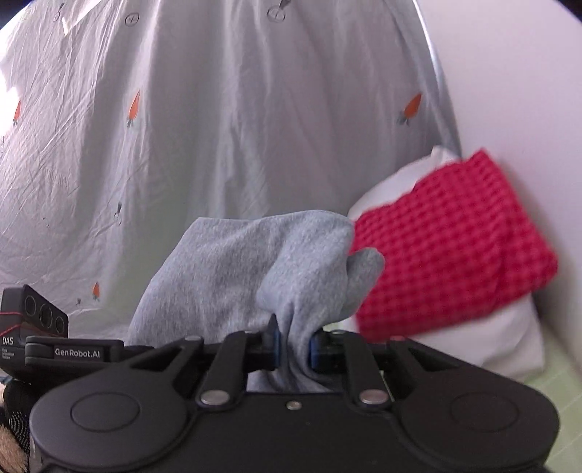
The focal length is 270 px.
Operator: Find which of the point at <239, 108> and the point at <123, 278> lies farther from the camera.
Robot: The point at <123, 278>.
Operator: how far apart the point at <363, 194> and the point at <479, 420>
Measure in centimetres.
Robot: 45cm.
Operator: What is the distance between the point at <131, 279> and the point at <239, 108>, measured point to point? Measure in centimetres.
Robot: 45cm.
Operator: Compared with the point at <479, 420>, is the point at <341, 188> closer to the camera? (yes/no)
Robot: No.
